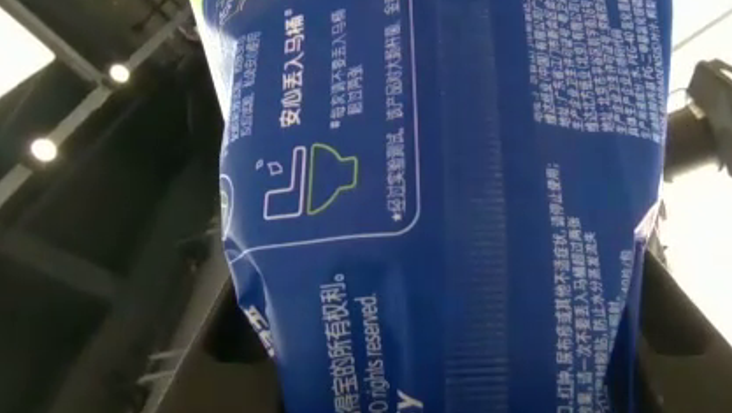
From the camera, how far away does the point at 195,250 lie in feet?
13.486

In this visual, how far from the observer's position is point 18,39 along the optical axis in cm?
325.7

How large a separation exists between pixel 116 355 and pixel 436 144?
12.482 feet

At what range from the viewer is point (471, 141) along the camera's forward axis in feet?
0.230

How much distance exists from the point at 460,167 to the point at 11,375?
361.0 centimetres

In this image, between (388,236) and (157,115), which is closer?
(388,236)

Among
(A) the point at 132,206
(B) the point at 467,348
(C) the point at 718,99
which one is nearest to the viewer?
(B) the point at 467,348

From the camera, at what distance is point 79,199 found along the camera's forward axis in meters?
3.714

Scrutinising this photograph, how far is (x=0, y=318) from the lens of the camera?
306.2 cm

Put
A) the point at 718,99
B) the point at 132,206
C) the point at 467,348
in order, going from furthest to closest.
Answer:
the point at 132,206
the point at 718,99
the point at 467,348

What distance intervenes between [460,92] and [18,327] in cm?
364.8

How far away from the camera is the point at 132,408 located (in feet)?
11.194

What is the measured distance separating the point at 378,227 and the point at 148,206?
4.369m

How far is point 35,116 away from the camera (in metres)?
3.543

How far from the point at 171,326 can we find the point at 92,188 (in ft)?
3.412

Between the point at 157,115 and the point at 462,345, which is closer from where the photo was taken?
the point at 462,345

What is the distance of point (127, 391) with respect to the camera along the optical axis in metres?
3.423

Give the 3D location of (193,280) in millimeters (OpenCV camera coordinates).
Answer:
(-1197, 515, 4040)

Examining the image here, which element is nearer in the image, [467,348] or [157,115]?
[467,348]

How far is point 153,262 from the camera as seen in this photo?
12.872ft

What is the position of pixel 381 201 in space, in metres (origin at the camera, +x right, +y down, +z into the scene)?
(0.002, -0.001, 0.070)

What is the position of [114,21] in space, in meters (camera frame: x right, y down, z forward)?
(-1.985, -1.462, 4.609)
